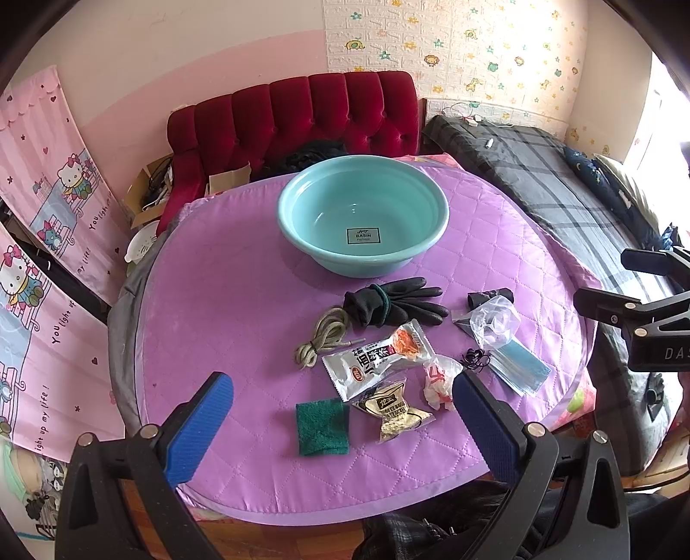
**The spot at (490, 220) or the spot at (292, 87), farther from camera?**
the spot at (292, 87)

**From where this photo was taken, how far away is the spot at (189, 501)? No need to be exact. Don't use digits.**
two hundred forty-nine millimetres

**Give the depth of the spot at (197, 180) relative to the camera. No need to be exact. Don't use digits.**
one thousand twenty millimetres

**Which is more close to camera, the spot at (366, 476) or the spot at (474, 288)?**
the spot at (366, 476)

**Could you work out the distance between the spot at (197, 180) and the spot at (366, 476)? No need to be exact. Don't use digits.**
one thousand two hundred eighty millimetres

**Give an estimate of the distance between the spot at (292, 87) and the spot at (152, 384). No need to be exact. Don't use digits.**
one thousand two hundred sixty-three millimetres

